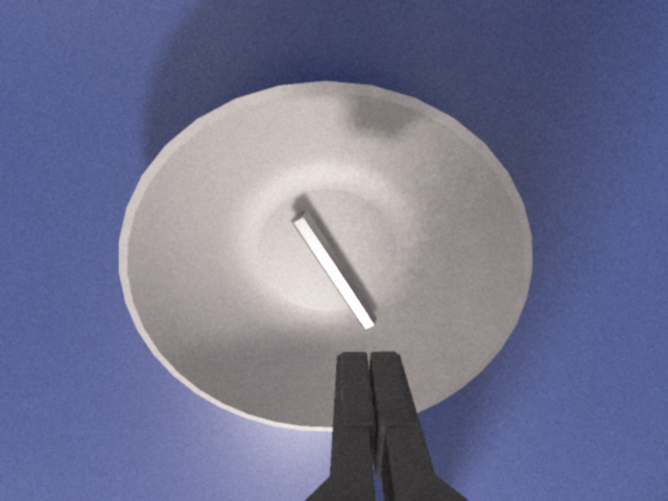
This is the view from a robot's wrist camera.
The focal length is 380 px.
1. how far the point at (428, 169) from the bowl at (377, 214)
1.3 inches
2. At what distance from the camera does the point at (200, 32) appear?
5.6 inches
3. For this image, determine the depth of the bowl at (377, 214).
6.9 inches
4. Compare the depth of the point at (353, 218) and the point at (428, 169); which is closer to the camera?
the point at (428, 169)
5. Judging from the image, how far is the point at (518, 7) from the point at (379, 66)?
2.1 inches
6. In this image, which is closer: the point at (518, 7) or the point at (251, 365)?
the point at (518, 7)
